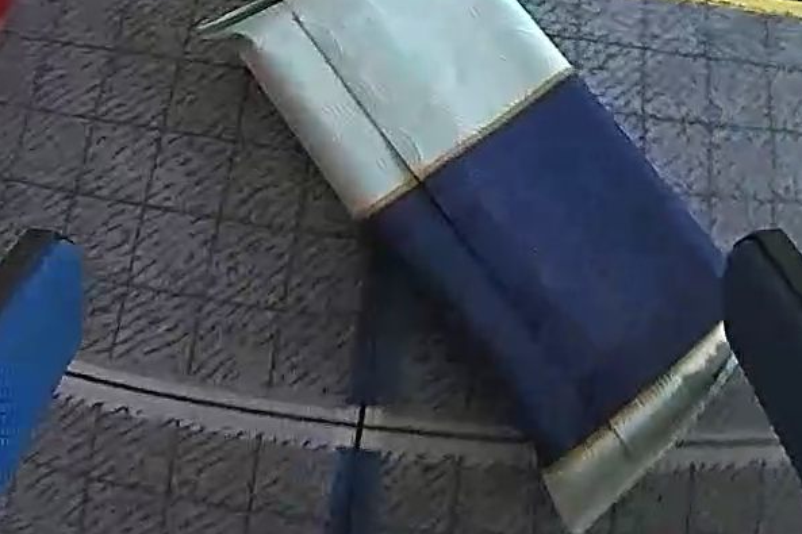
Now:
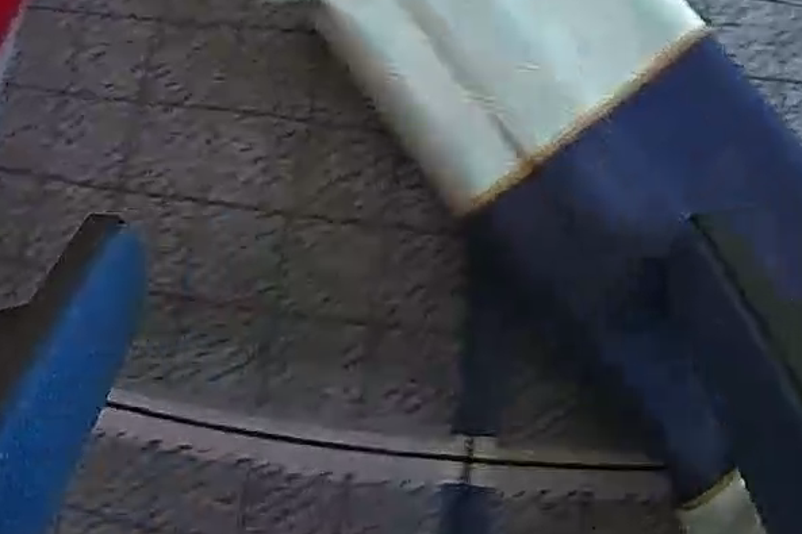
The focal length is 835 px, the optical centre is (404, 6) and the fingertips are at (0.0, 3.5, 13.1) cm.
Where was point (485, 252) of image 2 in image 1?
[378, 252]
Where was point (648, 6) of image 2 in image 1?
[523, 51]
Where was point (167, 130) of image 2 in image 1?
[116, 144]
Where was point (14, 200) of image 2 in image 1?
out of view
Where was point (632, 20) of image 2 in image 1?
[508, 63]
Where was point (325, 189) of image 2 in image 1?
[247, 197]
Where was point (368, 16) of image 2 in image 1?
[287, 53]
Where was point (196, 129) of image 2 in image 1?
[142, 144]
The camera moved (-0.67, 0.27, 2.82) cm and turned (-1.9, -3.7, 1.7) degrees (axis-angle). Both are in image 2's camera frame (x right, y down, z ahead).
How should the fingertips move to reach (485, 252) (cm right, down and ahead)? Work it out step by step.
Match in image 1: (378, 252)
Lens distortion: small
With the camera's turn undone = (378, 252) rotated by (1.9, 3.7, -1.7) degrees = (439, 222)
Disparity in x = 439 - 485 = -46 px
Pixels from centre = 439 - 404 = 35 px
Depth = (focal length * move right - pixels from centre * move ahead) / disparity = (835 * (-0.67) - 35 * 2.82) / (-46) = (-559.45 - 98.7) / (-46) = -658.15 / (-46) = 14.3 cm
Right of the camera ~ 1.4 cm
Down from the camera ~ 4.4 cm
Offset = (right, down, depth) - fingertips = (1.4, 4.4, 14.3) - (0.0, 3.5, 13.1) = (1.4, 0.9, 1.2) cm
Between the fingers? maybe
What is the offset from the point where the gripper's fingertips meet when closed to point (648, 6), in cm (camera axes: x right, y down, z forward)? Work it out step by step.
Match in image 1: (523, 51)
Lens distortion: too large to triangulate
Estimated depth ~ 13.8 cm
Right of the camera ~ 4.2 cm
Down from the camera ~ 0.0 cm
Offset = (right, down, depth) - fingertips = (4.2, 0.0, 13.8) - (0.0, 3.5, 13.1) = (4.2, -3.5, 0.7) cm
Between the fingers? no
